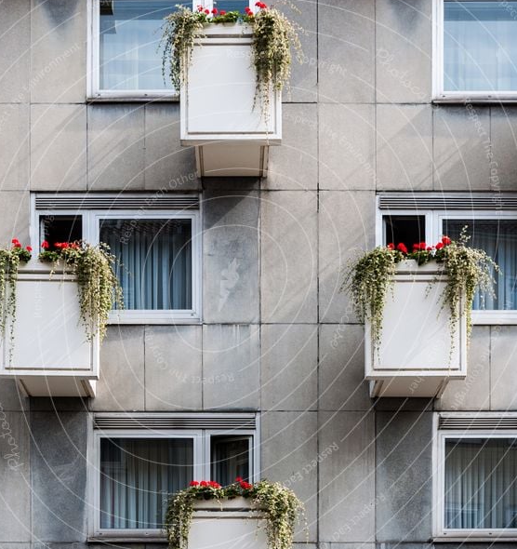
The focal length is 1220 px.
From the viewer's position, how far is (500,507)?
1436cm

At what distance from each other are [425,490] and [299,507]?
148 centimetres

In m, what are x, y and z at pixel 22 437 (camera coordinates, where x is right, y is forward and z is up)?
(-2.75, 14.14, -1.90)

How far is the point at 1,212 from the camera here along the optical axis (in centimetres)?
1453

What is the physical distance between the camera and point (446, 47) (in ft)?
49.7

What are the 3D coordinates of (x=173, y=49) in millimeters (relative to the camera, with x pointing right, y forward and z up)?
(-985, 14187, 2596)

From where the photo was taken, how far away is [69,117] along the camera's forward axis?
1471 cm

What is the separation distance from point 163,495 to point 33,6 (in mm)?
6119

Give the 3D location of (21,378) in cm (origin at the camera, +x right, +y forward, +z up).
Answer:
(-261, 1339, -114)

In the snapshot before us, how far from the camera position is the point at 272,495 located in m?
13.0

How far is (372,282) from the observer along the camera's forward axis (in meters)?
13.3

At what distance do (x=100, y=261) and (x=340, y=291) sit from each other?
9.58 feet

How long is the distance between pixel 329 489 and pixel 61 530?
10.3ft

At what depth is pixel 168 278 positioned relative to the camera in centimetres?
1474

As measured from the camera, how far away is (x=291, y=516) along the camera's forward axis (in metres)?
13.3

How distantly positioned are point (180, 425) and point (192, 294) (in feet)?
5.16

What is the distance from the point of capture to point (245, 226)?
14.6m

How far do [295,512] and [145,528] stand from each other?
1.83 meters
